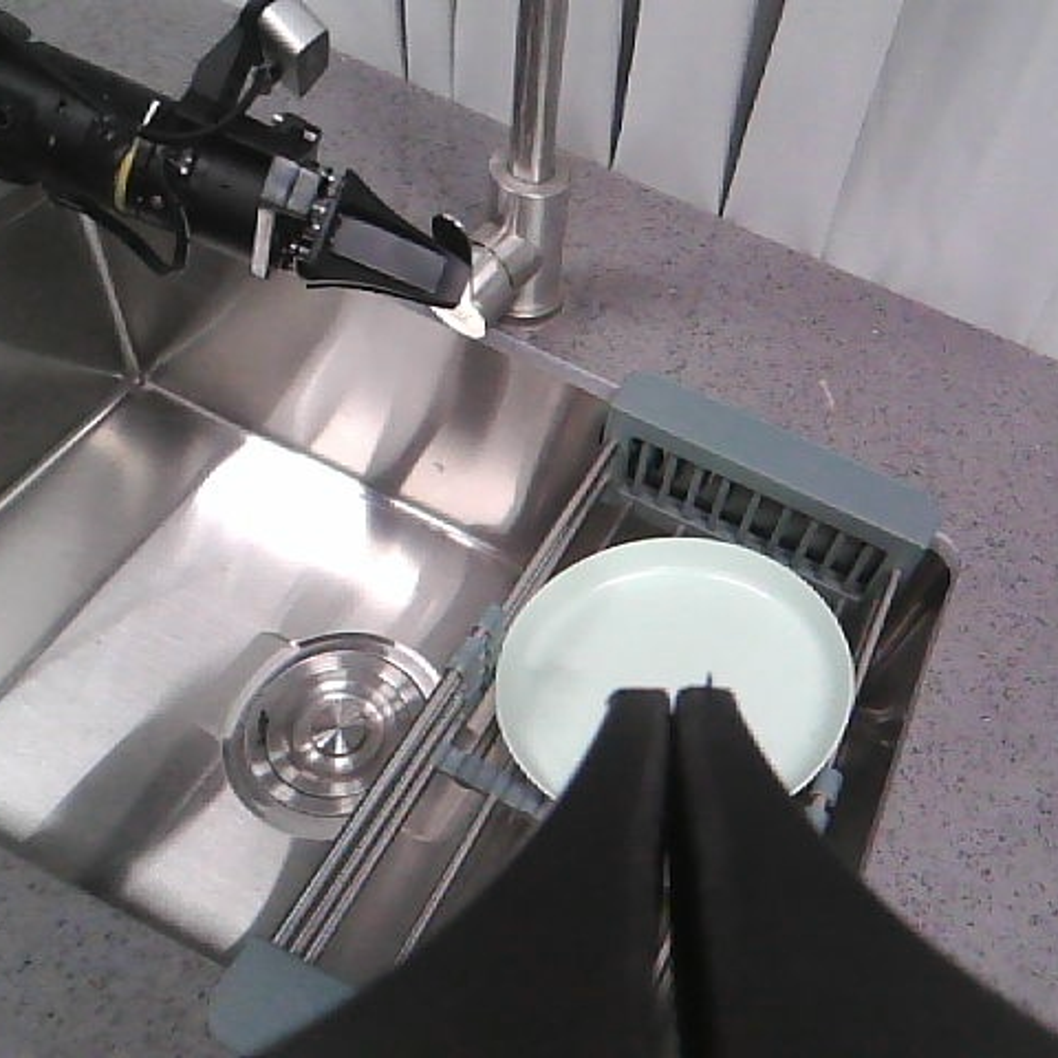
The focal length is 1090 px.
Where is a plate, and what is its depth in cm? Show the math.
Position in the image: (673, 616)
Edges: (498, 670), (852, 661)
Size in the image = √((852 - 498)² + (670 - 661)²) = 354 px
Real size ≈ 18.1 cm
Depth = focal length × real size / size in the image = 1090 × 18.1 / 354 = 55.7 cm
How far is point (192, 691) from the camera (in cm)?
68.7
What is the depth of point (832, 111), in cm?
62.9
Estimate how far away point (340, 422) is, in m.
0.744
